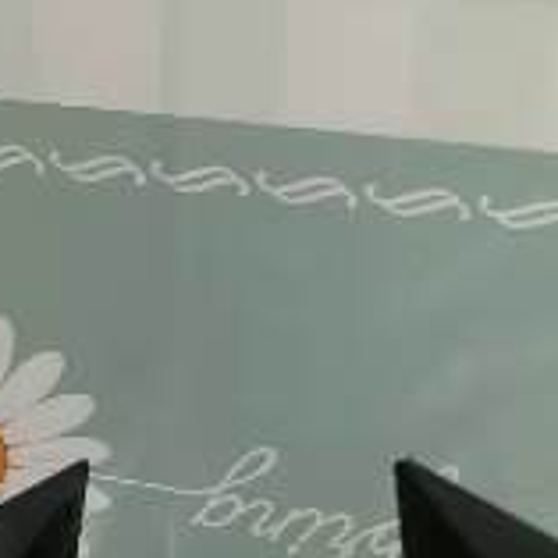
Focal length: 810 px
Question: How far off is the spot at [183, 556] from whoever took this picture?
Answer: 12.9 inches.

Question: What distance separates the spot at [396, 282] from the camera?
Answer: 11.2 inches.

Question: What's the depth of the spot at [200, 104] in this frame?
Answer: 10.8 inches.

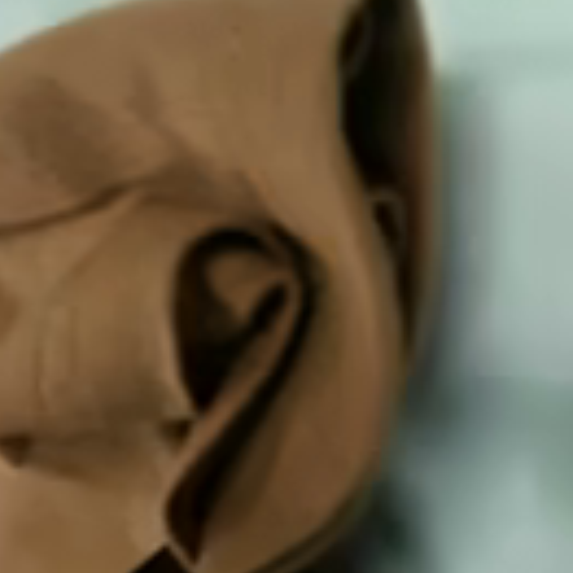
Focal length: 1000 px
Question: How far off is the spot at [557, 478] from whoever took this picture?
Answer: 6.2 inches.

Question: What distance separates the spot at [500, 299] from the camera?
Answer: 5.9 inches.

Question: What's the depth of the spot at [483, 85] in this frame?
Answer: 5.4 inches.

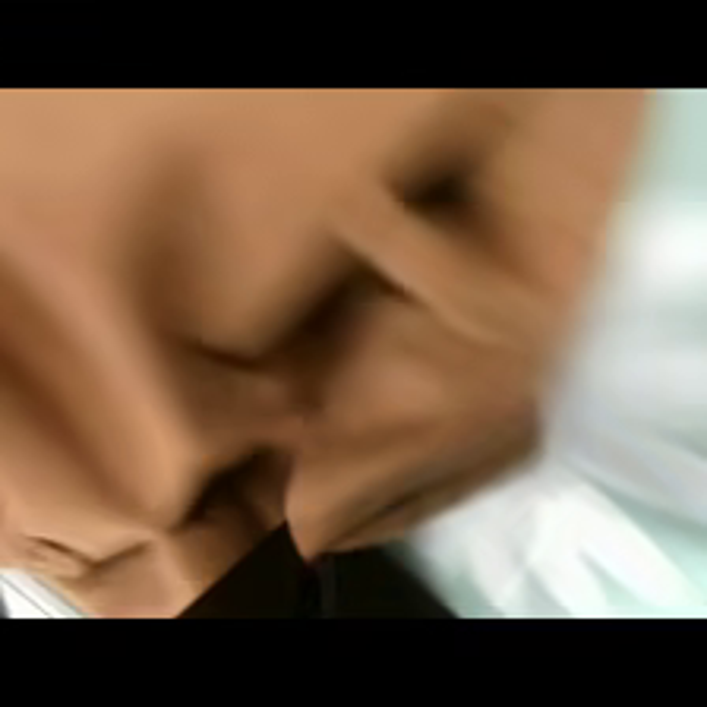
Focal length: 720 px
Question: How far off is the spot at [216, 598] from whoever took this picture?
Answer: 5.4 inches.

